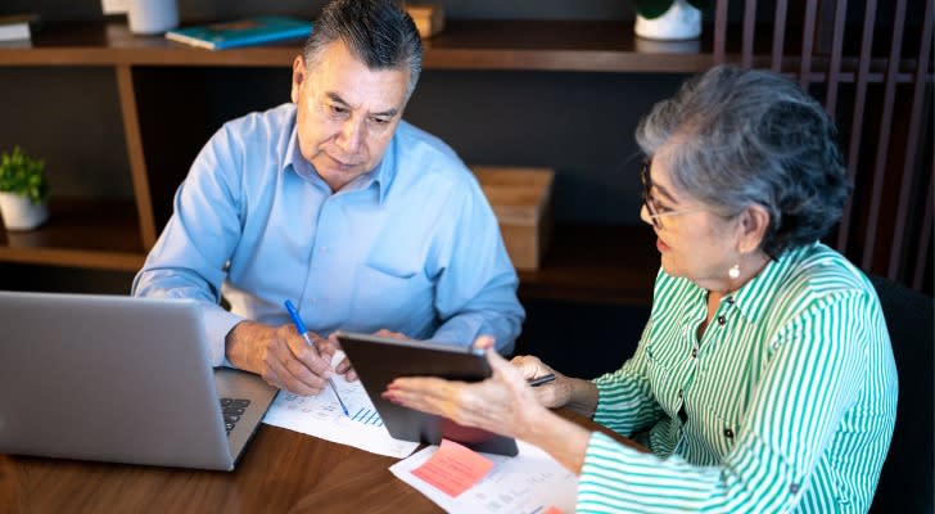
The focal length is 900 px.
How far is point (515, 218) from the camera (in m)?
2.453
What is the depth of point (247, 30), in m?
2.428
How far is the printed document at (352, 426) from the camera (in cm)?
148.6
